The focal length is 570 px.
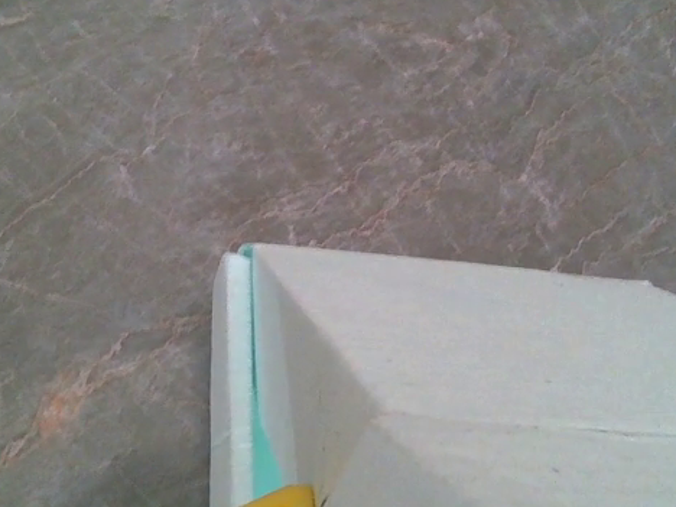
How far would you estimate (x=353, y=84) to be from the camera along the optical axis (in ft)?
0.808

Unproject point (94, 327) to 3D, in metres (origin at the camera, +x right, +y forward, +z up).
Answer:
(-0.076, 0.173, -0.023)

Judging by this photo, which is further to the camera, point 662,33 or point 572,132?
point 662,33

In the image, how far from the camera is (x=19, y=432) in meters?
0.155

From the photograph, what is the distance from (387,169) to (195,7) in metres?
0.102

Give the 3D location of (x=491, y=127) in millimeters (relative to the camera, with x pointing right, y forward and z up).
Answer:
(69, 264, 56)

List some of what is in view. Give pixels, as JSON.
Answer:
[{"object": "box", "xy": [504, 421]}]

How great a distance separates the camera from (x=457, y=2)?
289mm

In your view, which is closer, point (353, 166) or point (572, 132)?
point (353, 166)

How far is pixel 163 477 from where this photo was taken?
164 millimetres

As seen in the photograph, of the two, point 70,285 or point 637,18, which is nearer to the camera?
point 70,285

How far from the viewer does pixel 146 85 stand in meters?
0.212

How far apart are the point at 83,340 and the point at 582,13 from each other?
0.301 metres

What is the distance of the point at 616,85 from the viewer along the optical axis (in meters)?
0.306

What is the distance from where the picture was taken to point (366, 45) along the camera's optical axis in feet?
0.844

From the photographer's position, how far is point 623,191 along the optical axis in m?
0.278

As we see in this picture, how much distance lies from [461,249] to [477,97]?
79 millimetres

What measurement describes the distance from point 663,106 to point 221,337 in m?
0.275
